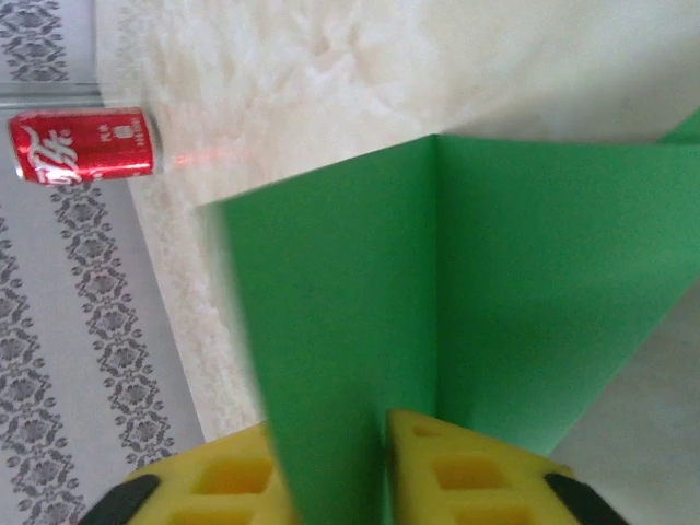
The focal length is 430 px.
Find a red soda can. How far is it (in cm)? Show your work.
Pixel: (82, 144)
Endpoints: (83, 108), (85, 182)
Size in pixels = sqrt((85 - 83)^2 + (182 - 108)^2) = 74 px
Physical size: about 6.5 cm
Distance from the camera = focal length * physical size / size in pixels = 430 * 6.5 / 74 = 37.8 cm
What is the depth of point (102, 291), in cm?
65.7
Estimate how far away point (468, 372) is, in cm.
12.9
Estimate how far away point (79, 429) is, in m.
0.611
